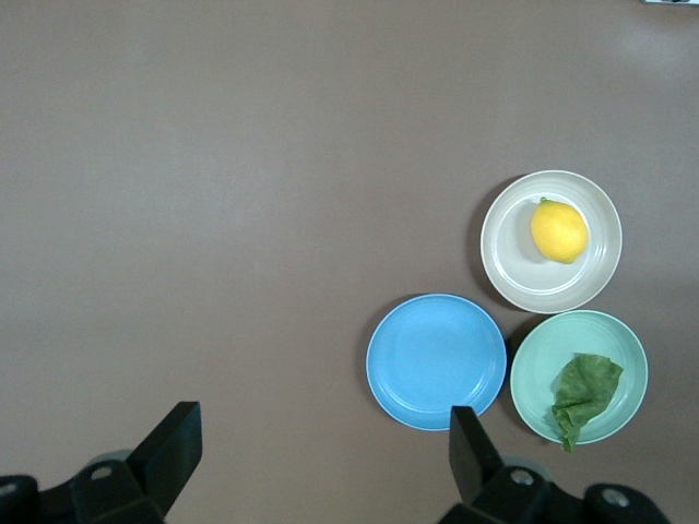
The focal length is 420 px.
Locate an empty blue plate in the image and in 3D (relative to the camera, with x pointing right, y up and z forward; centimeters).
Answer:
(436, 361), at (12.1, -13.8, 61.3)

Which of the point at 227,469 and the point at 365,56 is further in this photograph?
the point at 227,469

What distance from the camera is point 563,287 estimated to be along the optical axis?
23.64 inches

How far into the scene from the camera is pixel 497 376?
59.9cm

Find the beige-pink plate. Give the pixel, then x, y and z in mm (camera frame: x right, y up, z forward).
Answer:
(508, 272), at (220, -8, 598)

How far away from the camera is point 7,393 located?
618 millimetres

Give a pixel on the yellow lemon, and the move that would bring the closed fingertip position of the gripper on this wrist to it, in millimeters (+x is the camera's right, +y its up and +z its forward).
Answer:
(559, 230), offset (279, 109, 382)

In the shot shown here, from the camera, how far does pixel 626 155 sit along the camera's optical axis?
59.5 cm

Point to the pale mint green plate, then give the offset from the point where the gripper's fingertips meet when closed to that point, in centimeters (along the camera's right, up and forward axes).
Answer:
(536, 399), offset (27.9, -13.1, 45.1)

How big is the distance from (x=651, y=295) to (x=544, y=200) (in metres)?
0.224

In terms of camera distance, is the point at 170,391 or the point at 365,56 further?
the point at 170,391

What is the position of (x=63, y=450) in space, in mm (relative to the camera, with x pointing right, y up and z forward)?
(-432, -275, 627)

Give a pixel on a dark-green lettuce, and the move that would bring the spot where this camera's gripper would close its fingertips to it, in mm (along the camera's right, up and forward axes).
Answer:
(585, 391), offset (346, -117, 441)

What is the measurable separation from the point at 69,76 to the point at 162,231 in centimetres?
24.5

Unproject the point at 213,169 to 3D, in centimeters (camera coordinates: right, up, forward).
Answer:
(-19.6, 13.6, 59.2)

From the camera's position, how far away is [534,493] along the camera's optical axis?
0.099 meters

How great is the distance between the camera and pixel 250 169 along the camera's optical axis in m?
0.592

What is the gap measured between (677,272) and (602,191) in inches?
6.96

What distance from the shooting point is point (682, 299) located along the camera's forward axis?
0.614 metres

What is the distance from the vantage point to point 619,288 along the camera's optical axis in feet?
2.007

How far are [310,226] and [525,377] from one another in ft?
1.241
